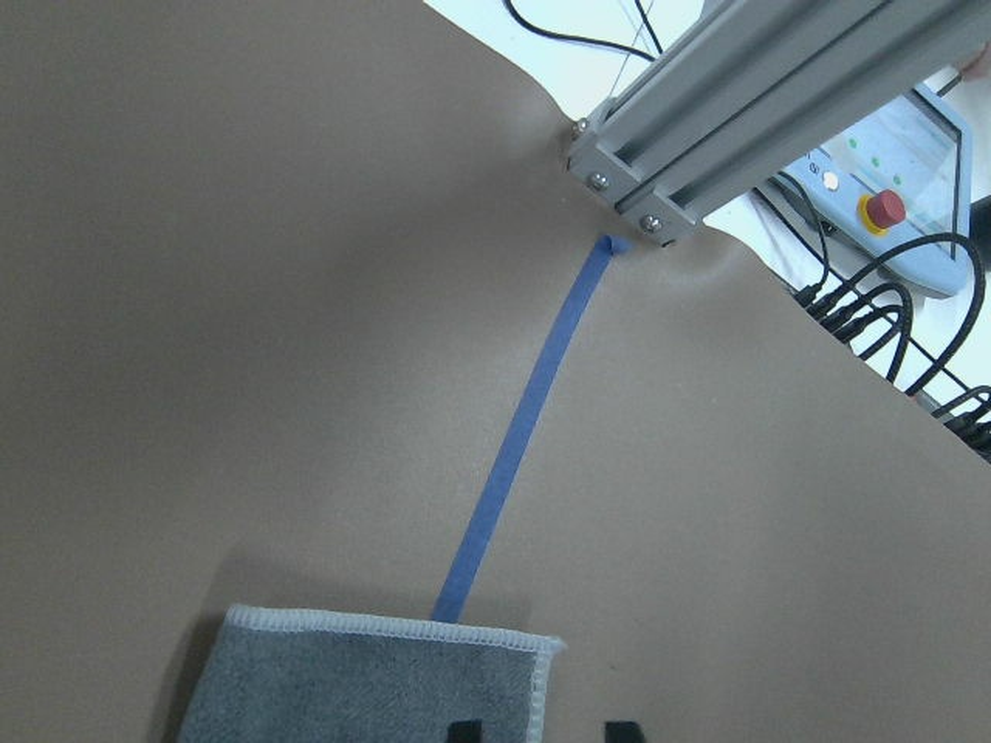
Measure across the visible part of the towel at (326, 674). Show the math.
Actual size ≈ 11.6 cm
Opposite edges: (203, 674), (547, 674)
Apparent size = 547 - 203 = 344 px
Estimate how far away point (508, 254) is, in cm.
30.7
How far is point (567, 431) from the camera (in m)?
0.298
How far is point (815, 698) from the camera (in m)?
0.324
